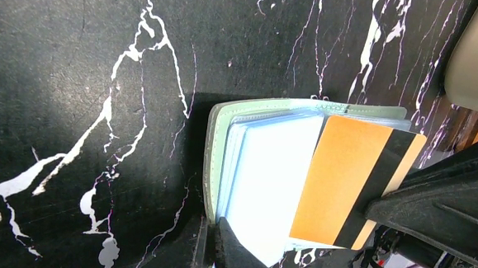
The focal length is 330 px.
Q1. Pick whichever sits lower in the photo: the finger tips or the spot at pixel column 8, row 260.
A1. the spot at pixel column 8, row 260

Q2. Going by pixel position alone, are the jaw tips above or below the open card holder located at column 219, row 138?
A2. below

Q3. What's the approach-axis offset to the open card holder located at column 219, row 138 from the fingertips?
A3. ~1.2 cm

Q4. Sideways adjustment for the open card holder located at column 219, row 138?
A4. right 0.4 cm

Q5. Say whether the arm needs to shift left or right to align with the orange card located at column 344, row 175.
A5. right

